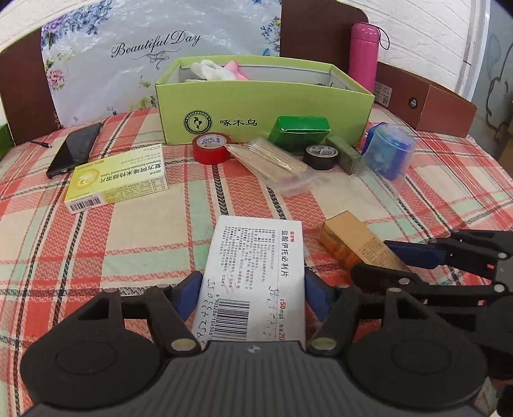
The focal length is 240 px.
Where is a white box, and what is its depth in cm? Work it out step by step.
Location: (256, 275)
Endpoints: (203, 280), (304, 280)
Size in pixels = 304 − 203 = 101 px
Actual size ≈ 6.2 cm
Distance = focal length × actual size / size in pixels = 240 × 6.2 / 101 = 14.7 cm
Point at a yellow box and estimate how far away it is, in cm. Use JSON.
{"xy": [118, 179], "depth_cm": 21.6}
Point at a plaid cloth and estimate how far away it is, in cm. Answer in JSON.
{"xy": [96, 250], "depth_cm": 17.8}
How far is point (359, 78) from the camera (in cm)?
40.9
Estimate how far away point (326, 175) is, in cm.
26.8
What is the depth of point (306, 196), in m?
0.238
